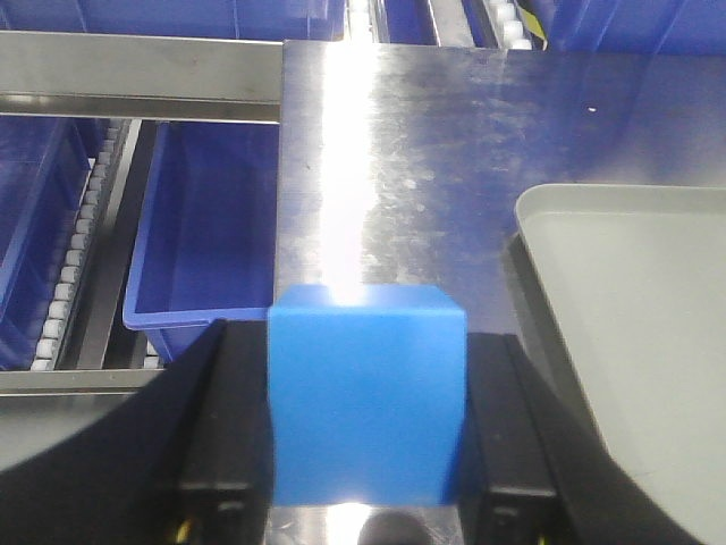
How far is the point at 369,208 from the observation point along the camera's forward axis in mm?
362

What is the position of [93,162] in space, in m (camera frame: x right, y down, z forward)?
(-0.552, -0.180, 1.205)

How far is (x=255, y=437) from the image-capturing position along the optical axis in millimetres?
84

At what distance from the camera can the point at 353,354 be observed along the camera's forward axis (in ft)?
0.308

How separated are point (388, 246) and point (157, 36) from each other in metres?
0.330

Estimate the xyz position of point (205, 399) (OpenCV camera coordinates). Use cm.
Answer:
(-2.4, 2.5, 9.2)

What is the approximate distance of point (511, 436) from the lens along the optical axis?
0.084 metres

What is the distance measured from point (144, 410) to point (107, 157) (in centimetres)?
127.1

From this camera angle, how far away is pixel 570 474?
74 millimetres

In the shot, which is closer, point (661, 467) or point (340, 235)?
point (661, 467)

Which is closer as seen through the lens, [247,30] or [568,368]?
[568,368]

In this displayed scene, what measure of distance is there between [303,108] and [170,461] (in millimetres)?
388

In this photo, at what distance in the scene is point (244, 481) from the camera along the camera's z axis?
2.98 inches

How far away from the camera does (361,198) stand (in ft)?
1.208

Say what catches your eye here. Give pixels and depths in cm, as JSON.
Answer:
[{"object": "small light-blue matte cube", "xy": [368, 380], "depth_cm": 9.5}, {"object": "shiny steel tabletop", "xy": [386, 147], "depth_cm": 41.1}]

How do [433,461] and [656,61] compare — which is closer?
[433,461]

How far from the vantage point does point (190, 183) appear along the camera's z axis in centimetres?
116.2
